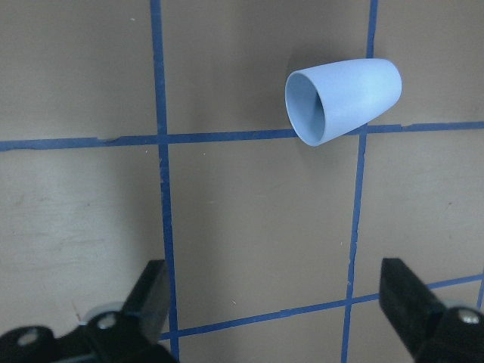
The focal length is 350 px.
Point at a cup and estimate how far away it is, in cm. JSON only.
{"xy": [333, 98], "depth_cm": 33.3}
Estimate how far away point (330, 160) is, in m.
0.433
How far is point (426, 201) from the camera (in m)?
0.489
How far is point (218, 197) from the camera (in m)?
0.403
